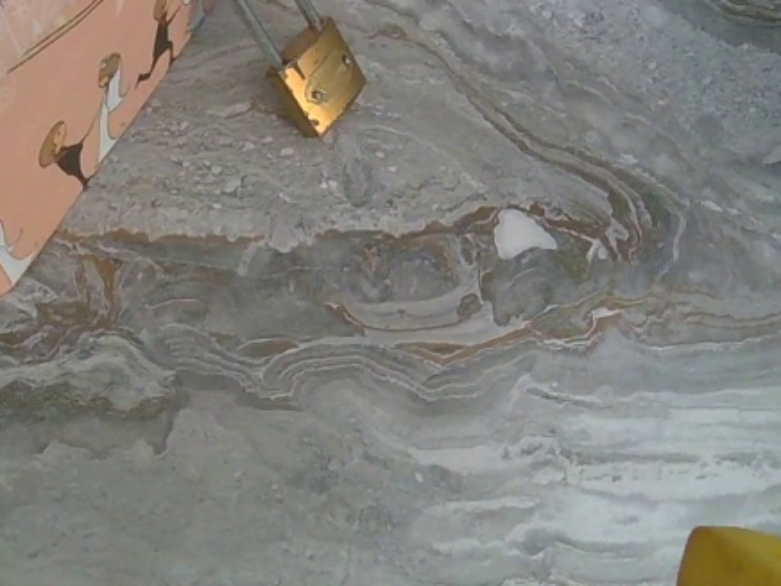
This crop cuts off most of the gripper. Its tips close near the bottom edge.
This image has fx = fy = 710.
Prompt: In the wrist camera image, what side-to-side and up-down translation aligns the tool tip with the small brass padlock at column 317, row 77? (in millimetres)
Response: Left by 2 mm, then up by 41 mm

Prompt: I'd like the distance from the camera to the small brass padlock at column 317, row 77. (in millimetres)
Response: 224 mm

